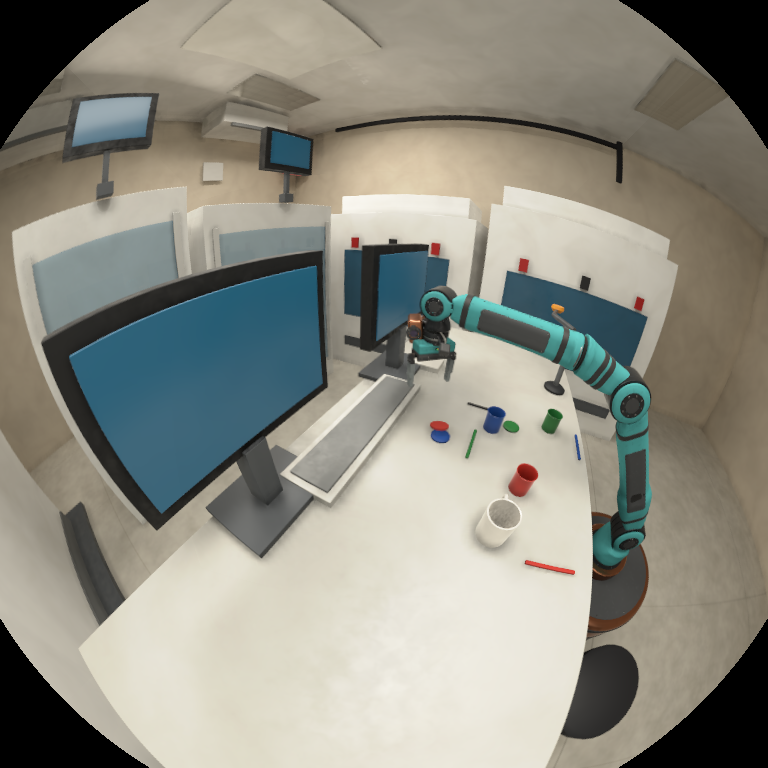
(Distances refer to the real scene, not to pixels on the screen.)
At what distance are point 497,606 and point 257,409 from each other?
618 millimetres

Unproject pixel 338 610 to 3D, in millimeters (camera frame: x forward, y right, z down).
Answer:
(382, -86, 428)

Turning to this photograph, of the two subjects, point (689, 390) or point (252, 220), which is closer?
point (252, 220)

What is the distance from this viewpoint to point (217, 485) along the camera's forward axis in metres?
1.440

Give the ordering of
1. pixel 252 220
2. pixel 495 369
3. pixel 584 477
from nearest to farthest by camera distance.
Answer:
pixel 584 477
pixel 495 369
pixel 252 220

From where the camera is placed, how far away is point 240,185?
247.4cm

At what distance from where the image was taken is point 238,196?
2.533 metres

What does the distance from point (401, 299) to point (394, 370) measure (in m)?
0.305

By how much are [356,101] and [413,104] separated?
617mm

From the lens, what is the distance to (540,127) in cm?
152.2

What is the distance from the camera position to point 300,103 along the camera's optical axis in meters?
1.674

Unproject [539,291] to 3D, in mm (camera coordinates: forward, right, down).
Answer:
(1728, 1170, -696)

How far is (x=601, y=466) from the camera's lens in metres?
1.662

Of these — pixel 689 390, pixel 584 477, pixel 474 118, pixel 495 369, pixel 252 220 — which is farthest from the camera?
pixel 689 390

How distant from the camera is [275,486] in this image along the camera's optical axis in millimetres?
566

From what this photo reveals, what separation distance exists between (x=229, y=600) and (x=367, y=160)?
4062mm

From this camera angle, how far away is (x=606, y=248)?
4.327 feet

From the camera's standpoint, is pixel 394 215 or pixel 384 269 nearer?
pixel 384 269

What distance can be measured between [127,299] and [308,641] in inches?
23.61

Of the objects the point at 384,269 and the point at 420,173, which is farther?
the point at 420,173

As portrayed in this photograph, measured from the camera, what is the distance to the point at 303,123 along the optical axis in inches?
88.43

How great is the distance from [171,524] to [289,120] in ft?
13.949

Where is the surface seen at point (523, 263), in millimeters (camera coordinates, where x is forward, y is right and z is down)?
(1678, 1027, -887)
